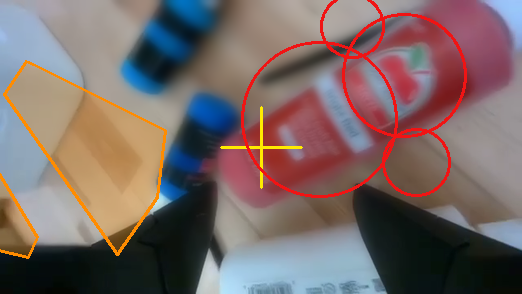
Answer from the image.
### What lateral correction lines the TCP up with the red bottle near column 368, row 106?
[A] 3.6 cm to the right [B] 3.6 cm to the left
A

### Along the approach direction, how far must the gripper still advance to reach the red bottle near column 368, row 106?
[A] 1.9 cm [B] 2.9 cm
A

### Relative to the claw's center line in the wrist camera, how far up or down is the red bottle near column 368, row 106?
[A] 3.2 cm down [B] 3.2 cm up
B

